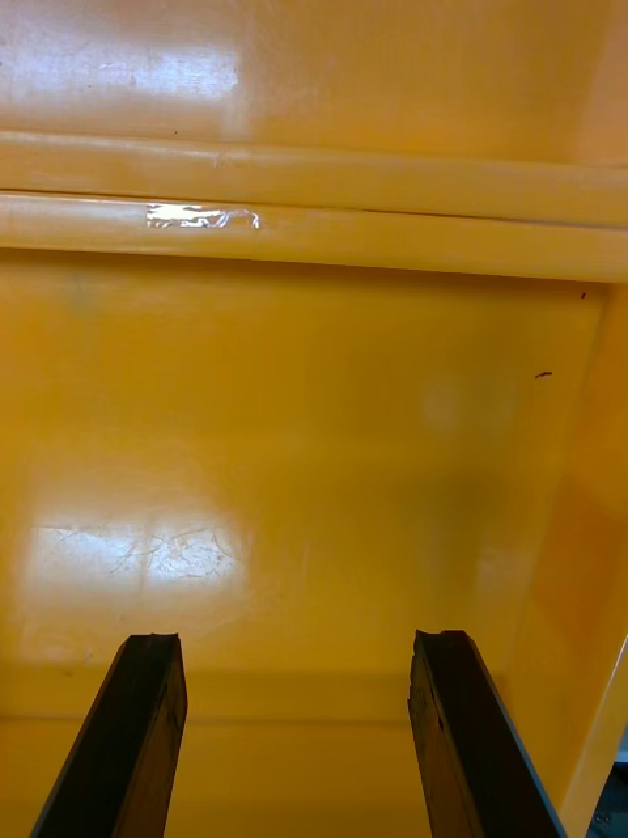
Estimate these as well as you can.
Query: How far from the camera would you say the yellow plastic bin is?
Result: The camera is 0.216m from the yellow plastic bin.
